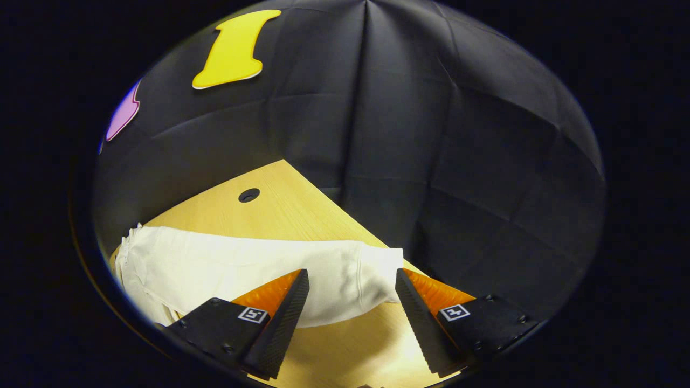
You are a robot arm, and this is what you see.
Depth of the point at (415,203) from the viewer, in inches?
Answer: 21.2in
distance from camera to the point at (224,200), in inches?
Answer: 13.3in
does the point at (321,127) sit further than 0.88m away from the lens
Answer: no
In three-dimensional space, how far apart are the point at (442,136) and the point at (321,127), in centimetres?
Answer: 35.9cm
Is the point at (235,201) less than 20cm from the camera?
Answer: no
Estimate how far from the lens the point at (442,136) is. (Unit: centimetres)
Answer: 41.0cm
